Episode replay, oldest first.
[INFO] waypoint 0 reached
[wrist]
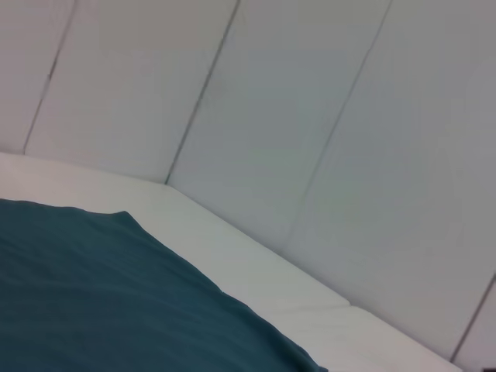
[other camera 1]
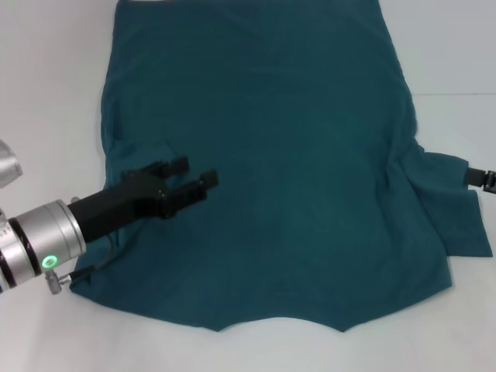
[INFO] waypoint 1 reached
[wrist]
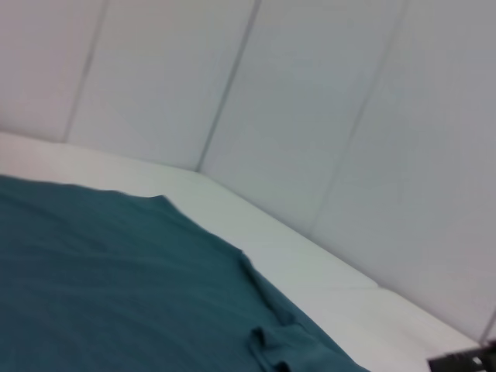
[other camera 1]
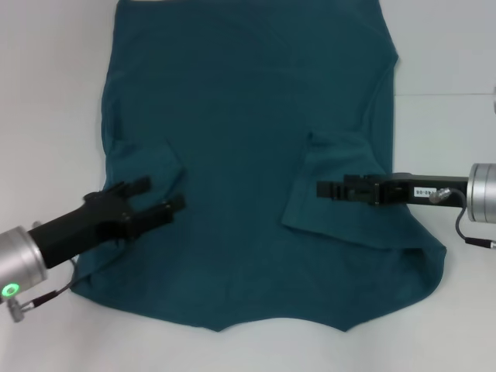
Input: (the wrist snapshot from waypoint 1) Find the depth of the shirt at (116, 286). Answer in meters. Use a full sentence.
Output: From the lens, the shirt at (116, 286) is about 0.467 metres away.
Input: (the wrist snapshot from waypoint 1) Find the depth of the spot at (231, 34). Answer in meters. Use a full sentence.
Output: The spot at (231, 34) appears at a camera distance of 1.165 metres.
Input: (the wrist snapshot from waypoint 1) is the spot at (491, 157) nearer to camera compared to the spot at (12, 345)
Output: nope
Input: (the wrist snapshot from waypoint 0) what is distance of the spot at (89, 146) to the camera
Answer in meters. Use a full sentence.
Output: The spot at (89, 146) lies at roughly 1.017 metres from the camera.
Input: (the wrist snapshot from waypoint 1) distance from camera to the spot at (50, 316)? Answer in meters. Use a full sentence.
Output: Relative to the camera, the spot at (50, 316) sits at a depth of 0.379 metres.
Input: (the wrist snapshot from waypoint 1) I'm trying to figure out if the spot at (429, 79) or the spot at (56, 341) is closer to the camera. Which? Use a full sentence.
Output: Between the spot at (56, 341) and the spot at (429, 79), the nearer to the camera turns out to be the spot at (56, 341).
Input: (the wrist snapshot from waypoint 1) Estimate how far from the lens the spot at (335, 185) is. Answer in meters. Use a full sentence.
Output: In camera coordinates, the spot at (335, 185) has a depth of 1.009 metres.
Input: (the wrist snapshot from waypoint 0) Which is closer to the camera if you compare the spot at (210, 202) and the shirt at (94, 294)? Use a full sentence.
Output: In the comparison between the spot at (210, 202) and the shirt at (94, 294), the closer to the camera is the shirt at (94, 294).
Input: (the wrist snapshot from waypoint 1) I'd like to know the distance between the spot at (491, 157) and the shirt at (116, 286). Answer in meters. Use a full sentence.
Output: The distance of the spot at (491, 157) from the shirt at (116, 286) is about 0.676 metres.
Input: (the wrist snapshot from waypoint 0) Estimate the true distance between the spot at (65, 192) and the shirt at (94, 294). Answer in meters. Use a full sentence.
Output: Taking depth into account, the spot at (65, 192) and the shirt at (94, 294) are 0.361 metres apart.
